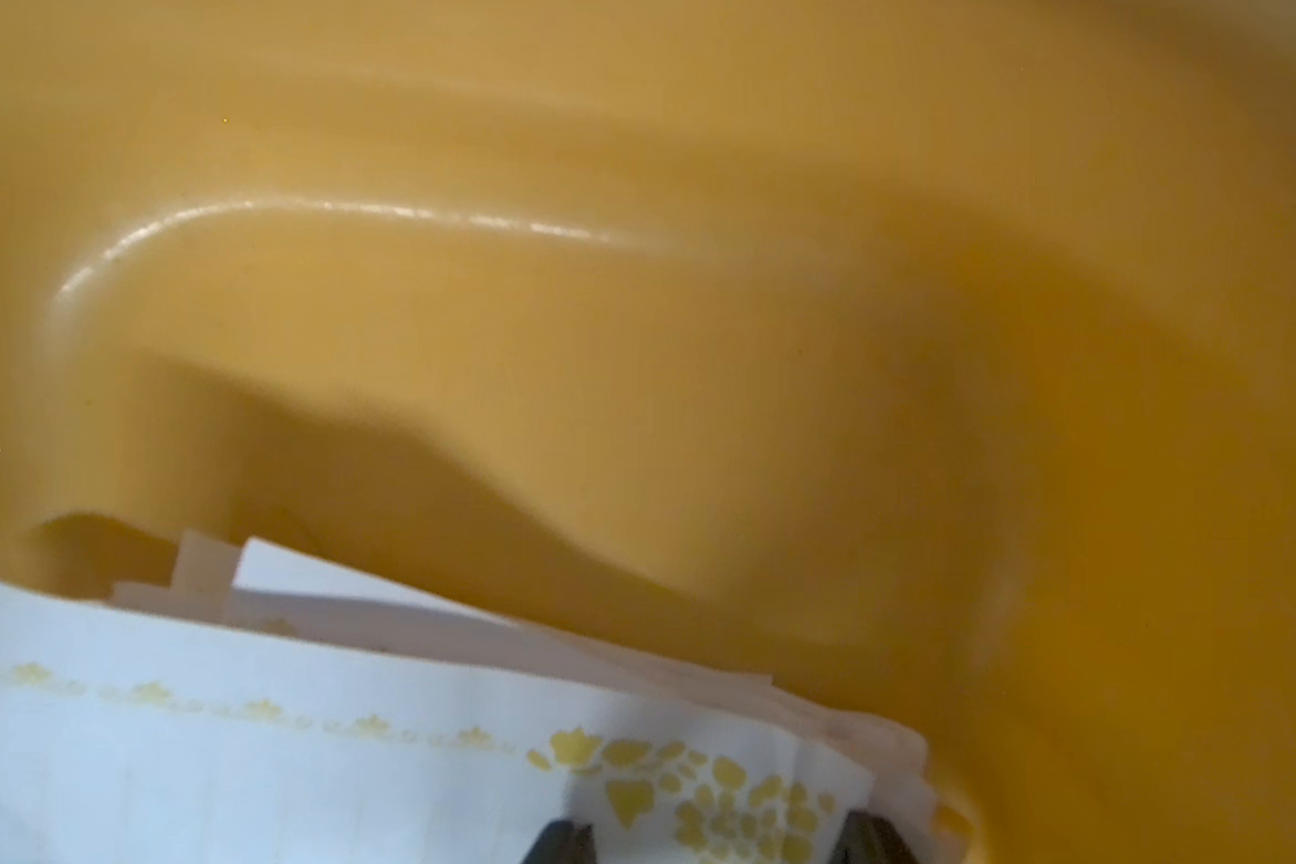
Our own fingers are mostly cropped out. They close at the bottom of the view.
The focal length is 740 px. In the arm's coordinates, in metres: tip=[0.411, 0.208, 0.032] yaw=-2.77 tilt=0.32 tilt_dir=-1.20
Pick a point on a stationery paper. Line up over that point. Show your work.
Stationery paper: pixel (267, 854)
Where the gripper would land: (725, 858)
Offset right in the picture ≈ -0.057 m
Offset up in the picture ≈ 0.002 m
Picture right, in the arm's axes = (cos(yaw), sin(yaw)) = (cos(-2.77), sin(-2.77)) = (-0.932, -0.363)
Picture up, in the arm's axes = (-sin(yaw), cos(yaw)) = (0.363, -0.932)
Move = offset right × picture right + offset up × picture up = -0.057 × (-0.932, -0.363) + 0.002 × (0.363, -0.932) = (0.054, 0.019) m
Target = tip + move = (0.411, 0.208) + (0.054, 0.019) = (0.465, 0.227) m
Length of the move = √(0.054² + 0.019²) = 0.057 m
Already lined up (within 0.02 m)? 0.057 ≥ 0.02, so no
